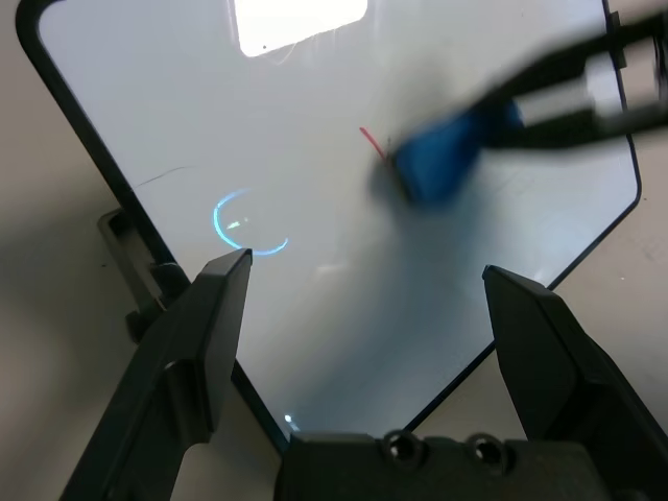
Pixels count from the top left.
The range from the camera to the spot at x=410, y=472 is 5.6 cm.
